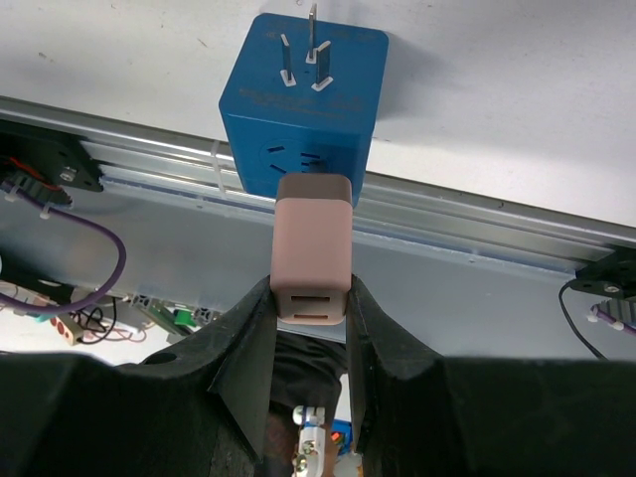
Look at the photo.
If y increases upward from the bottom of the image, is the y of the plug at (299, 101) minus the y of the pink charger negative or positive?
Positive
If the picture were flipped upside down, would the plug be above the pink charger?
No
